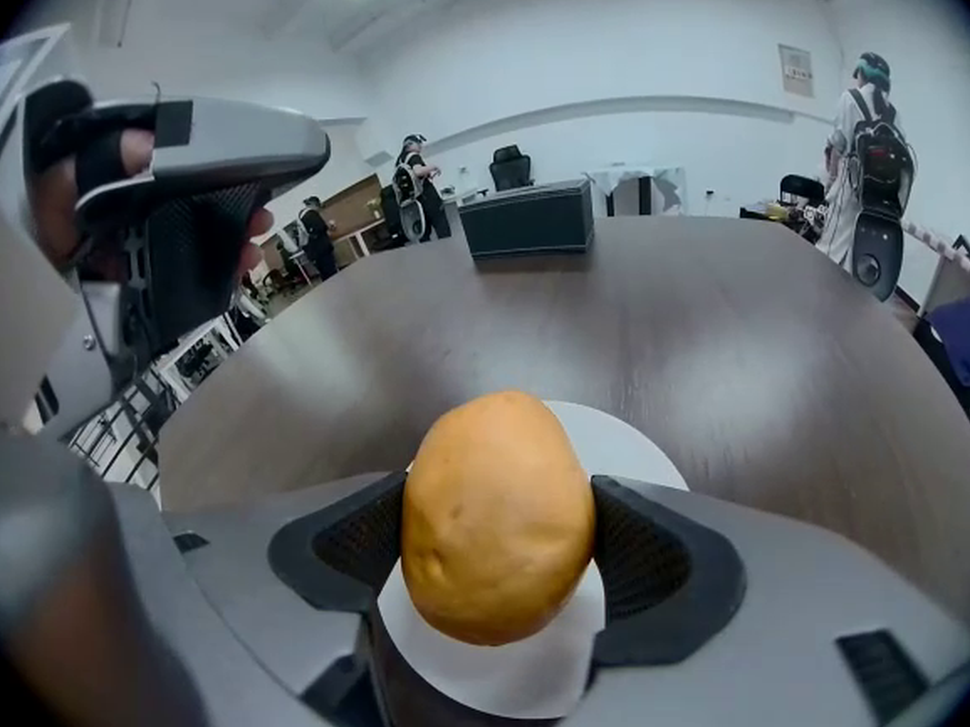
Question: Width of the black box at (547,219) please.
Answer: 10.3 cm

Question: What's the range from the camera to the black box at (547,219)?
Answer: 36.9 cm

